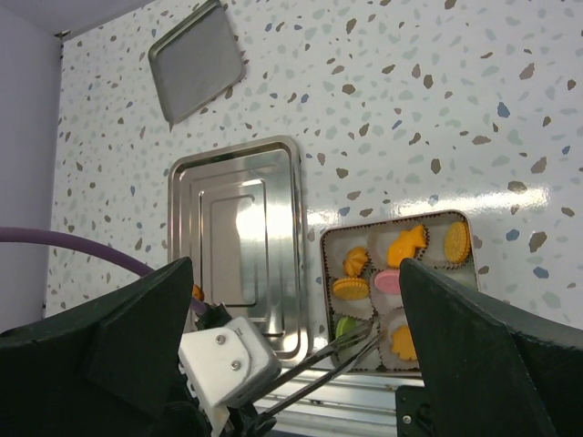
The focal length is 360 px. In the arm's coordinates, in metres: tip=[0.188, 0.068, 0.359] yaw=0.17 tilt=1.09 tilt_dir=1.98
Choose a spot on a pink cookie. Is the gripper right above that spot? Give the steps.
Pink cookie: pixel (387, 279)
Spot straight below the gripper: (412, 276)
Offset right in the image ~ -0.024 m
Offset up in the image ~ -0.004 m
Image right, in the arm's axes = (cos(yaw), sin(yaw)) = (cos(0.17), sin(0.17)) = (0.986, 0.169)
Image up, in the arm's axes = (-sin(yaw), cos(yaw)) = (-0.169, 0.986)
Move = offset right * image right + offset up * image up = -0.024 * (0.986, 0.169) + (-0.004) * (-0.169, 0.986) = (-0.023, -0.008) m
Target = tip + move = (0.188, 0.068) + (-0.023, -0.008) = (0.165, 0.060) m
Length of the move = sqrt((-0.023)**2 + (-0.008)**2) = 0.024 m
Lined up (within 0.02 m)? 0.024 >= 0.02, so no
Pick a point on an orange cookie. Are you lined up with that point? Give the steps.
Orange cookie: pixel (404, 248)
Spot straight below the gripper: (412, 276)
Offset right in the image ~ -0.004 m
Offset up in the image ~ 0.035 m
Image right, in the arm's axes = (cos(yaw), sin(yaw)) = (cos(0.17), sin(0.17)) = (0.986, 0.169)
Image up, in the arm's axes = (-sin(yaw), cos(yaw)) = (-0.169, 0.986)
Move = offset right * image right + offset up * image up = -0.004 * (0.986, 0.169) + 0.035 * (-0.169, 0.986) = (-0.010, 0.034) m
Target = tip + move = (0.188, 0.068) + (-0.010, 0.034) = (0.178, 0.102) m
Length of the move = sqrt((-0.010)**2 + 0.034**2) = 0.035 m
Lined up (within 0.02 m)? 0.035 >= 0.02, so no
